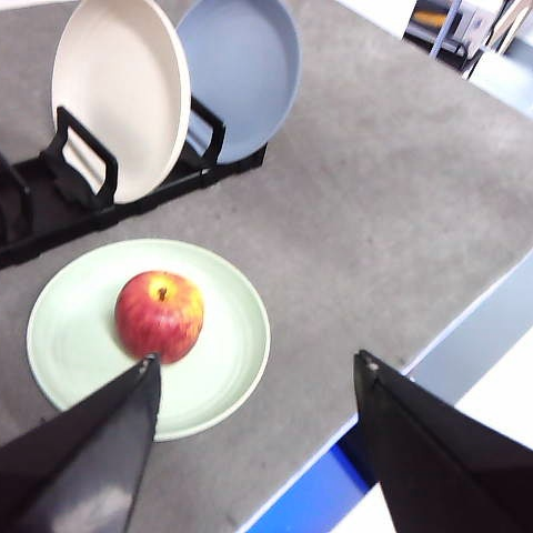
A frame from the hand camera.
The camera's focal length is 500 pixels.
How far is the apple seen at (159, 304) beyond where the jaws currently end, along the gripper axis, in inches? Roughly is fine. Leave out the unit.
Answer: 10
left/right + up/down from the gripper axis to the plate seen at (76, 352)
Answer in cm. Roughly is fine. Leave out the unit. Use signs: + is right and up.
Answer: -15, -14
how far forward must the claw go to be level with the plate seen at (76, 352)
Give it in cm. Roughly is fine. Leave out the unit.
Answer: 26
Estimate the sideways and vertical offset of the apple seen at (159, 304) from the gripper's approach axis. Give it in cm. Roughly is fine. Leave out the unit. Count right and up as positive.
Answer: -8, -9
